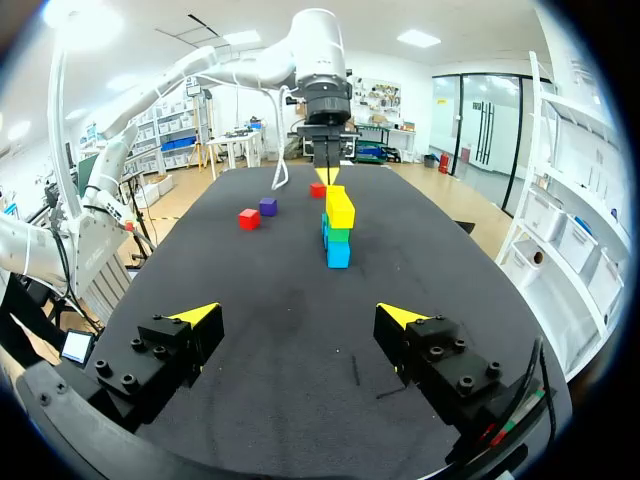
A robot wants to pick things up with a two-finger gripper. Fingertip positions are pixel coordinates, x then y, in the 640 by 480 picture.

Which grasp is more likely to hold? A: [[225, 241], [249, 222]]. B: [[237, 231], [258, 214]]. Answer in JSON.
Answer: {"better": "B", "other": "finger_hits_object"}

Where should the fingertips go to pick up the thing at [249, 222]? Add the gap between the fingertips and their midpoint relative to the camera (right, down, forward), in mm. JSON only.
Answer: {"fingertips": [[235, 223], [265, 221]], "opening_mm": 61, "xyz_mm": [-112, -21, 415]}

